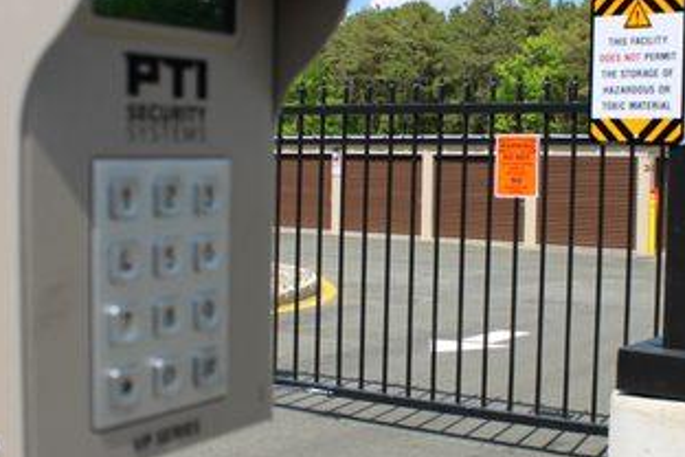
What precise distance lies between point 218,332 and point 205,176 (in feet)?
0.67

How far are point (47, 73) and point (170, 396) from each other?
1.40 ft

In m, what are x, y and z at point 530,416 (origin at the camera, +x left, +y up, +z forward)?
(-1.20, -1.20, 6.90)

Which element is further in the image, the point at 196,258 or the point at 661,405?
the point at 661,405

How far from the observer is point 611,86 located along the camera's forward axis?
4.46m

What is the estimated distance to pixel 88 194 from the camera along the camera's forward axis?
4.00 ft

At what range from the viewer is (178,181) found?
1.34 metres

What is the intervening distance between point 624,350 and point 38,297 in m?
3.44

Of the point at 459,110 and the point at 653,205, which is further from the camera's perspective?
the point at 653,205

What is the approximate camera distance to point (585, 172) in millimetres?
27160

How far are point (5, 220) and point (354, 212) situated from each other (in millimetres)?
30426

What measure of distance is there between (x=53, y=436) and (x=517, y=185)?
19.8ft

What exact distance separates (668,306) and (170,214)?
3.34 m

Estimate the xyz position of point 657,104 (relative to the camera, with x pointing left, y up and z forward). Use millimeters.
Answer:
(-1297, 510, 4348)

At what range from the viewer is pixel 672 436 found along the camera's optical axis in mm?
4093

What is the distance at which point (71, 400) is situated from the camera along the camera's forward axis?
1.24 metres

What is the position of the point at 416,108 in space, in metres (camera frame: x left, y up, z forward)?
(-0.49, 0.80, 7.17)

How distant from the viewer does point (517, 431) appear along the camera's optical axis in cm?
741

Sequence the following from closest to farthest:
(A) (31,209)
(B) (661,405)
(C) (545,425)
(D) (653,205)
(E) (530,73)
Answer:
(A) (31,209) → (B) (661,405) → (C) (545,425) → (D) (653,205) → (E) (530,73)

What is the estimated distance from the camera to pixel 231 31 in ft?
4.72

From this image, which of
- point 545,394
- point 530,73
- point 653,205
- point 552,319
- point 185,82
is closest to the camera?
point 185,82

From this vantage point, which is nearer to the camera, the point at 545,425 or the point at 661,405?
the point at 661,405

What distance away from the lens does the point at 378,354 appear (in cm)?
1060
